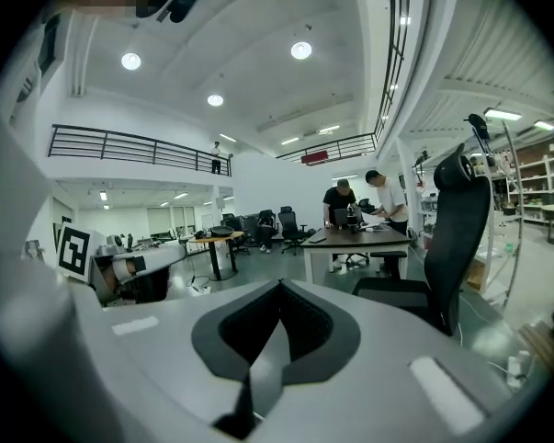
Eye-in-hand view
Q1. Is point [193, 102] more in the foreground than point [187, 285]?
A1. No.

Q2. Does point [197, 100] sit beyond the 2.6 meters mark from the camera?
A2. Yes.

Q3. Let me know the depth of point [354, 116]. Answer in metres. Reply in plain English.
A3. Close to 5.4 meters.

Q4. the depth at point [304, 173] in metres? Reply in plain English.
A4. The camera is 4.0 meters from point [304, 173].

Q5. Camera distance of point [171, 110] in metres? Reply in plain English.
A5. Close to 3.4 meters.

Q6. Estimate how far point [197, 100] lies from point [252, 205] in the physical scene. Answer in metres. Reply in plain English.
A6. ~4.7 meters

